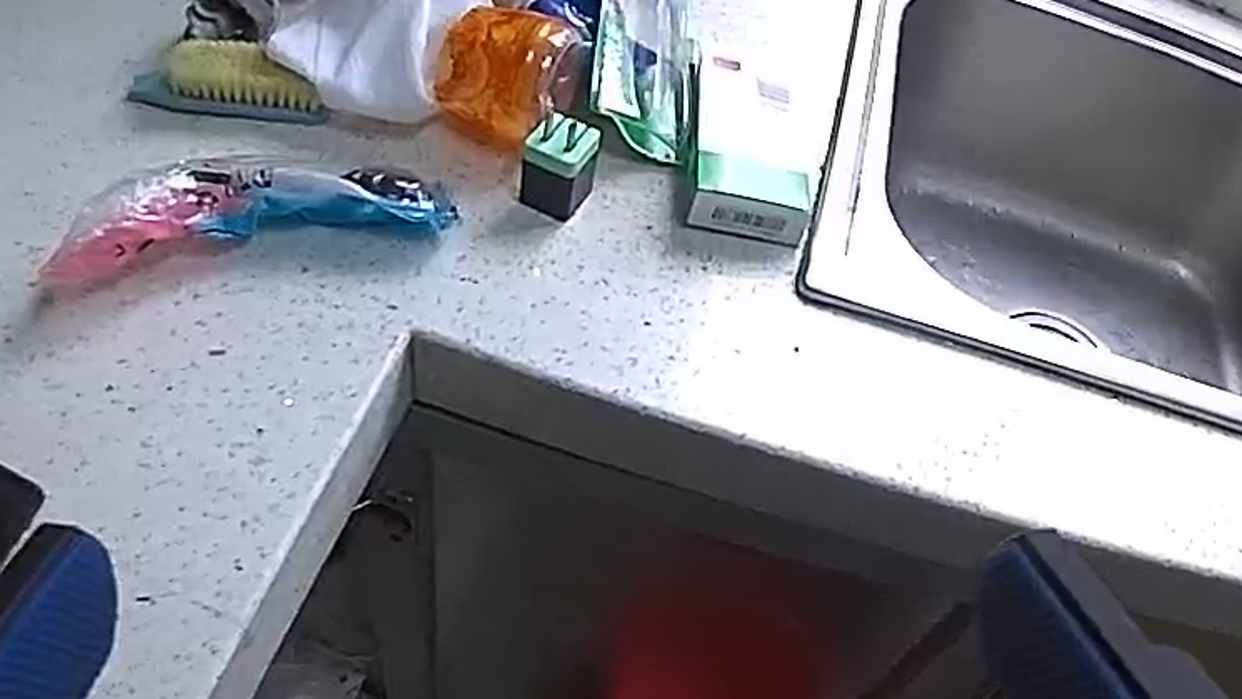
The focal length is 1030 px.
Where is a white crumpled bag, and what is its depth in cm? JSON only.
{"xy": [372, 47], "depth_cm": 48.8}
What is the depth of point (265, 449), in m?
0.373
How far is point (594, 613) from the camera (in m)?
0.569
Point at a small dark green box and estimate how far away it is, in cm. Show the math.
Position in the image: (559, 169)
Endpoints: (541, 215), (574, 116)
Span in pixels = √((574 - 541)² + (215 - 116)²) = 104 px
Actual span ≈ 4.7 cm
Distance = focal length × actual span / span in pixels = 1030 × 4.7 / 104 = 46.5 cm
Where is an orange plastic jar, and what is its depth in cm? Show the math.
Position in the image: (507, 74)
Endpoints: (472, 142), (525, 8)
Span in pixels = √((525 - 472)² + (142 - 8)²) = 144 px
Actual span ≈ 6.8 cm
Distance = focal length × actual span / span in pixels = 1030 × 6.8 / 144 = 48.6 cm
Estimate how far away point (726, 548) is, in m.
0.471
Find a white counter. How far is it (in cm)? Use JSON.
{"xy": [190, 381], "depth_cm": 39.1}
